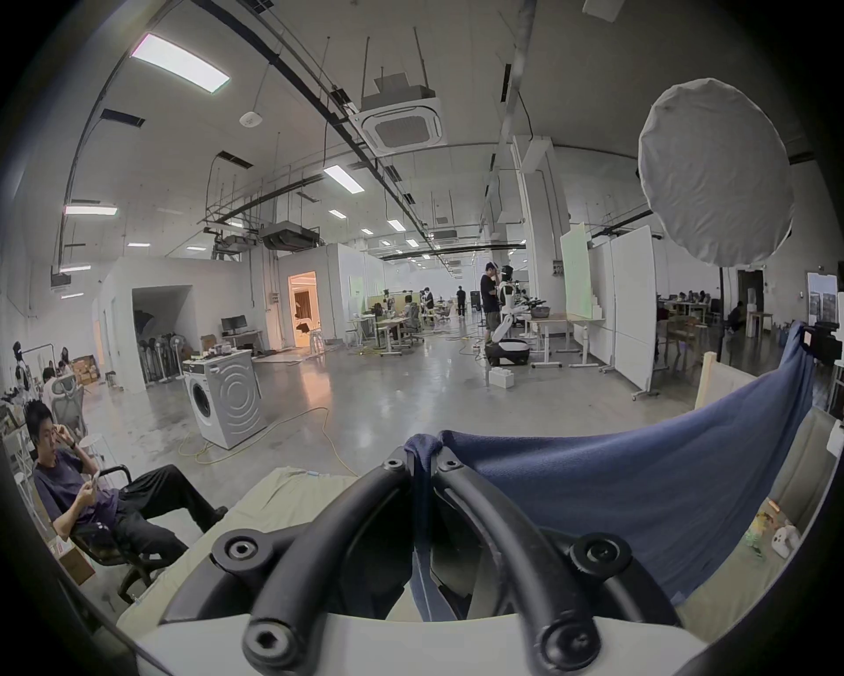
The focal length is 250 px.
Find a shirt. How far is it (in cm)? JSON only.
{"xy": [488, 299], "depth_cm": 408.2}
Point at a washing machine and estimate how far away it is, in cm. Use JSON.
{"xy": [221, 386], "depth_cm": 174.4}
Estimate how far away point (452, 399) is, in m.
2.864
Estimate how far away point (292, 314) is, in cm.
680.3
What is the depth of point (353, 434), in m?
2.194
